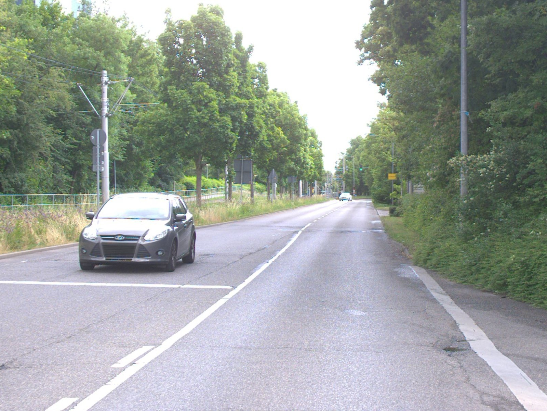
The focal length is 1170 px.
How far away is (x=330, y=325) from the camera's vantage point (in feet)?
45.4

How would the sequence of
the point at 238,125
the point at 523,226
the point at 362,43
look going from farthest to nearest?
1. the point at 238,125
2. the point at 362,43
3. the point at 523,226

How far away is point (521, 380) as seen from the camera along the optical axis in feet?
32.4

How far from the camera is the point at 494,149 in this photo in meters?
24.6

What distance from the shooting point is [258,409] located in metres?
8.39

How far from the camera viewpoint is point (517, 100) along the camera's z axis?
2134 centimetres

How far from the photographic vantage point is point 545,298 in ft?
54.1

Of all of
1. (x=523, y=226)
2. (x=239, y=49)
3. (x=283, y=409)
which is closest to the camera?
(x=283, y=409)

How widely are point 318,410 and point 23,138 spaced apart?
6669 centimetres

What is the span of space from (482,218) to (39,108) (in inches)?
2203

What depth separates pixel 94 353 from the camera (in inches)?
438

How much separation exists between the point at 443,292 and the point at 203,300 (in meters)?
4.43

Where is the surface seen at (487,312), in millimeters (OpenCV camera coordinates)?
(2891, 1440, 15879)

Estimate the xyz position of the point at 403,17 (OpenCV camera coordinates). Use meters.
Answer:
(3.19, -4.57, 28.74)

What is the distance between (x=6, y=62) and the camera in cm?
6308

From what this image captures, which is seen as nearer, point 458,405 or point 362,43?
point 458,405

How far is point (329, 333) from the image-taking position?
42.9ft

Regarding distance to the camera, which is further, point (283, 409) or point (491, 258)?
point (491, 258)

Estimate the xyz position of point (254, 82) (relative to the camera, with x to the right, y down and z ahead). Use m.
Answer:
(-1.15, -7.48, 71.59)

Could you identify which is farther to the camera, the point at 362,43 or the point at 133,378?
the point at 362,43

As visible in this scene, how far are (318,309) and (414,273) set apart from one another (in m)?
8.37

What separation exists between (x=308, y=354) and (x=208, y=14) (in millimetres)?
47494

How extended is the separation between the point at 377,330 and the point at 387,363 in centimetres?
249
